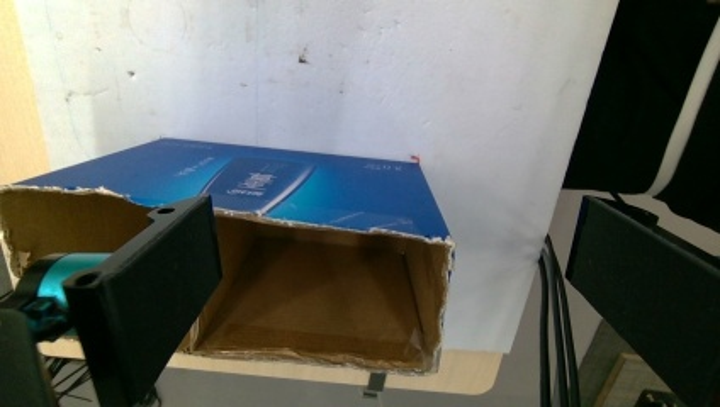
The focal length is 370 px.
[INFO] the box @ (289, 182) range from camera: 258 millimeters
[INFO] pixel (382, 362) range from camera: 236 millimeters
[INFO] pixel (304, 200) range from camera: 227 millimeters
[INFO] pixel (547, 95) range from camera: 330 millimeters
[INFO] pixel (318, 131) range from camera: 345 millimeters
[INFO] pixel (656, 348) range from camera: 75 millimeters
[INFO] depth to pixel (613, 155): 421 millimeters
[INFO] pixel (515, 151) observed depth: 348 millimeters
